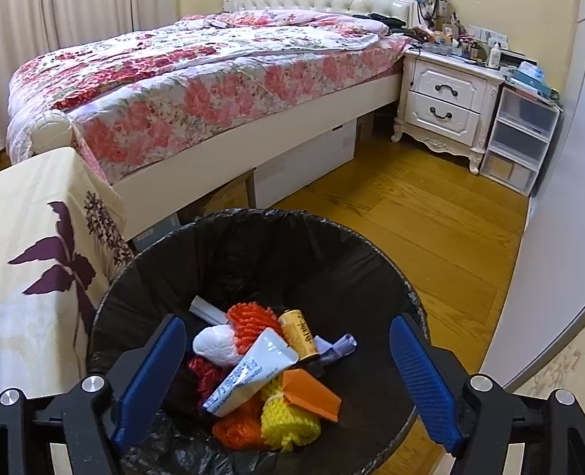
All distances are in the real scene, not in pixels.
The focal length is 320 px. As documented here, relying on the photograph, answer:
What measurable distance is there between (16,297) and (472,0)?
7.352 feet

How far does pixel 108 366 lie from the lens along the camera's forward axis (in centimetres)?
20.3

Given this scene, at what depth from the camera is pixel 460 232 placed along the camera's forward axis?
3.842ft

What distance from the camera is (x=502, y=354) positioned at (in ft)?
1.972

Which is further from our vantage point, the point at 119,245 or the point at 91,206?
the point at 119,245

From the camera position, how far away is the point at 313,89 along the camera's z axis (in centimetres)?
106.5

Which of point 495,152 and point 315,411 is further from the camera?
point 495,152

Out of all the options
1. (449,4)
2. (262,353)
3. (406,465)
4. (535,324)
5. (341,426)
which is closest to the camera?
(341,426)

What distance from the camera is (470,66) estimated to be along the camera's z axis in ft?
4.063

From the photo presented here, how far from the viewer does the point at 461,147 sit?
1508mm

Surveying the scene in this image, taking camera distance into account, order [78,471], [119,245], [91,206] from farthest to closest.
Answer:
[119,245] > [91,206] > [78,471]

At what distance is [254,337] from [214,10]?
333.5cm

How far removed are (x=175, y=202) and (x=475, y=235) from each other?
112.0 cm

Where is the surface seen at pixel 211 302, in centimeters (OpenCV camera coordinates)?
(-9.5, 7.6, 36.1)

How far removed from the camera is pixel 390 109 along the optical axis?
5.824 ft

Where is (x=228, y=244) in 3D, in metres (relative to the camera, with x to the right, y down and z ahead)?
(-0.069, 0.008, 0.343)

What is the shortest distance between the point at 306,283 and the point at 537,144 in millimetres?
1612

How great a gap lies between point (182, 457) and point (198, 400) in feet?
0.274

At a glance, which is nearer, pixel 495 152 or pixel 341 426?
pixel 341 426

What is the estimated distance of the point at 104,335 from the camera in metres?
0.224

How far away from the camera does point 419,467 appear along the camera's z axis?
22.07 inches

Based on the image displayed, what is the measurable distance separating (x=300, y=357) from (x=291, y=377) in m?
0.026

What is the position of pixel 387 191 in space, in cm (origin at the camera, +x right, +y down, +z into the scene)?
(42.6, -20.6, 138.1)
